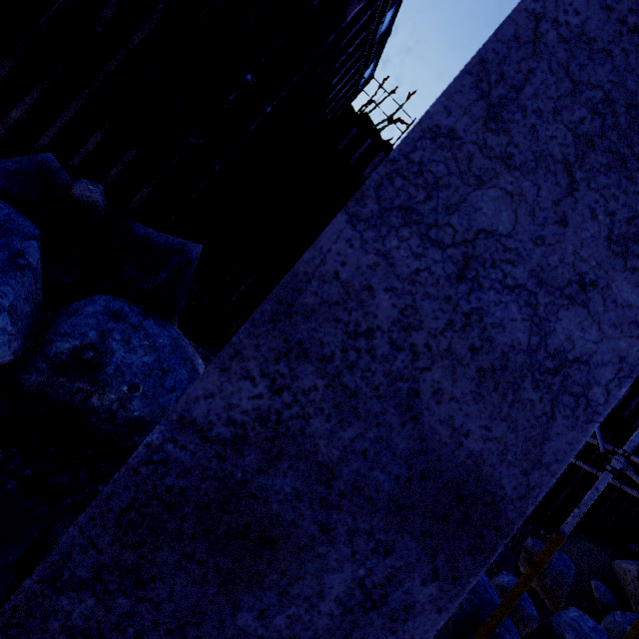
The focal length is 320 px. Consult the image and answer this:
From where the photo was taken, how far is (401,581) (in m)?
0.55

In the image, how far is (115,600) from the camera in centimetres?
50

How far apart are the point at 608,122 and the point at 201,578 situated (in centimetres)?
103

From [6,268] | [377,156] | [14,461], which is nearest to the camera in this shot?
[14,461]

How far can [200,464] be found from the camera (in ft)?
1.66

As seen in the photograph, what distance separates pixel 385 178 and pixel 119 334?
9.48ft

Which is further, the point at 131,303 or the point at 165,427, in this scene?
the point at 131,303

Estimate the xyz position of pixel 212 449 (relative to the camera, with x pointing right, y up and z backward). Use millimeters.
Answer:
(-171, -207, -508)

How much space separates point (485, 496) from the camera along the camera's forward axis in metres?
0.56

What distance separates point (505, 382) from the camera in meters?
0.56

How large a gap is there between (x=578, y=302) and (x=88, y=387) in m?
3.04

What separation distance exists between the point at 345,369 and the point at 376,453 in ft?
0.50

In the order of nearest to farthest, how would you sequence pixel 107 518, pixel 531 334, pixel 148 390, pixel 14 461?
pixel 107 518, pixel 531 334, pixel 14 461, pixel 148 390

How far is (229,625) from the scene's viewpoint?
52 cm

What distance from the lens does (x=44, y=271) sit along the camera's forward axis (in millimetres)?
2824

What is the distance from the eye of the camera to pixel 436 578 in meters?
0.56

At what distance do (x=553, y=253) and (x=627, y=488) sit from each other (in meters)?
6.04

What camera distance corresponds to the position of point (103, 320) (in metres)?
2.63

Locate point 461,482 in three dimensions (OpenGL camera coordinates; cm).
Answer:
(25, -28, -56)

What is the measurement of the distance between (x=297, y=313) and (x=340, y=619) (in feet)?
1.73

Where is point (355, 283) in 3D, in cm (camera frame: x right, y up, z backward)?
(6, 6, -52)

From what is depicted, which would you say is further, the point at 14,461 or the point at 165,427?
the point at 14,461
